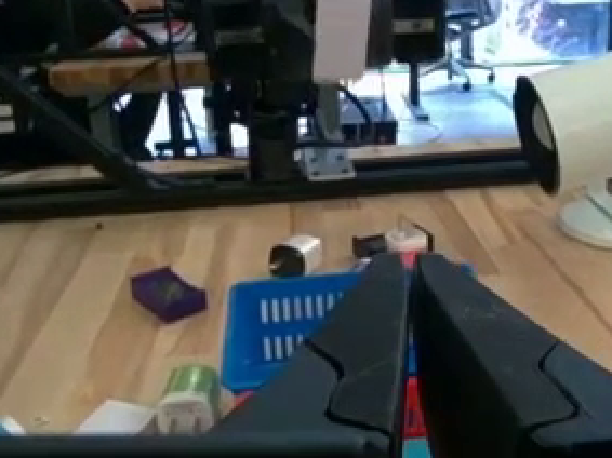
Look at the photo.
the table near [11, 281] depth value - 61 centimetres
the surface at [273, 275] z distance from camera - 58 centimetres
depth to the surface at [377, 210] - 71 centimetres
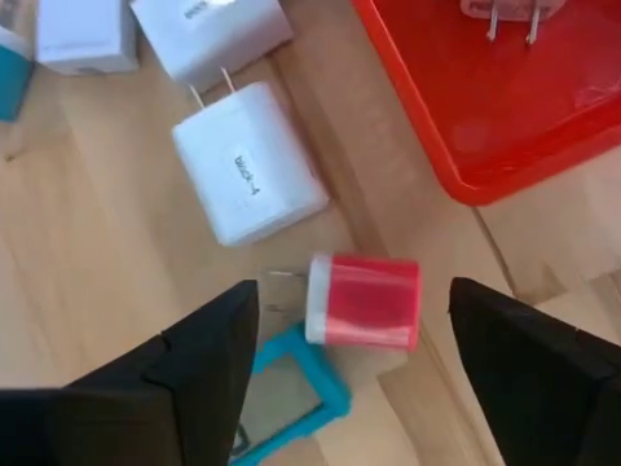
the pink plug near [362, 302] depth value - 13 centimetres
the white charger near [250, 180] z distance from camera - 14 centimetres
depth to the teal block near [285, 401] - 15 centimetres
